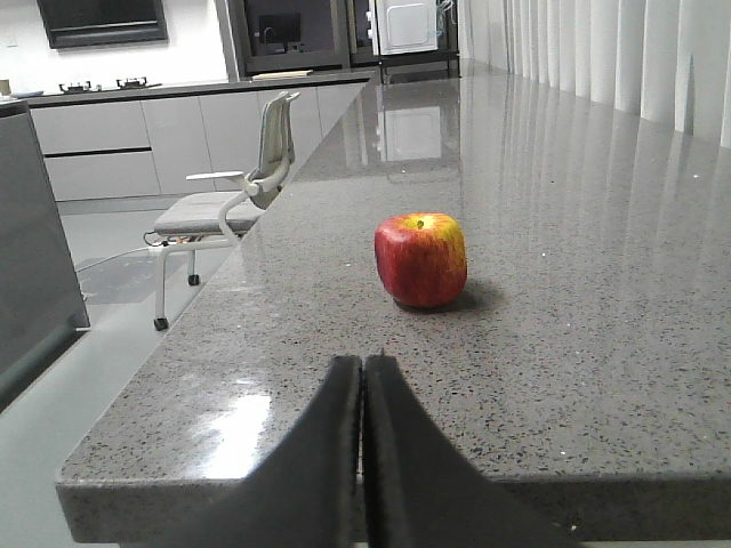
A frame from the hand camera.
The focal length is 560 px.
[INFO] the apple located at (422, 259) camera distance: 410mm
[INFO] the spot at (324, 241) distance from lens: 610mm
[INFO] direct distance the spot at (483, 295)–the spot at (345, 299): 111mm
[INFO] est. distance the apple located at (422, 259) to the spot at (656, 29): 938mm
[INFO] the spot at (656, 29) camera range: 1074mm
[INFO] deeper object, the spot at (55, 323) vs the spot at (472, 238): The spot at (55, 323)
[INFO] the spot at (112, 351) behind the spot at (483, 295) (depth): 1758mm
[INFO] point-to-point distance the spot at (472, 238)–the spot at (324, 241): 156mm
